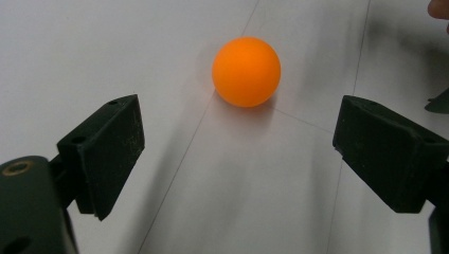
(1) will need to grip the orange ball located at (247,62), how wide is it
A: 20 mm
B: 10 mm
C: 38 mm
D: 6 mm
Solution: C
